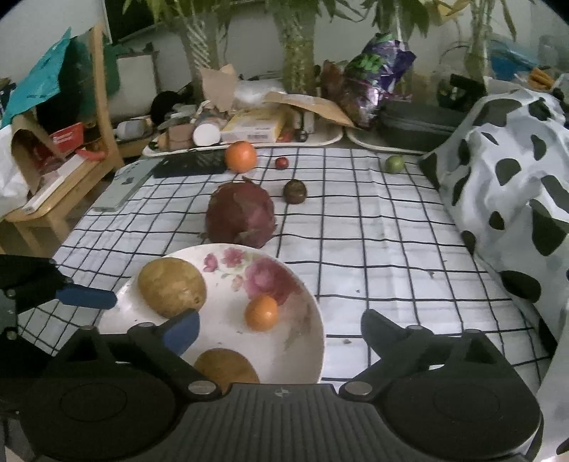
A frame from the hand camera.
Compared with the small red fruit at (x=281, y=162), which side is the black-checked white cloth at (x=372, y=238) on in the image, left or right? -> Right
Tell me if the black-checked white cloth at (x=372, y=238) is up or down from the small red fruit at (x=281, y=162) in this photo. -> Down
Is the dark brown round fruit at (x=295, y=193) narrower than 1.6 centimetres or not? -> No
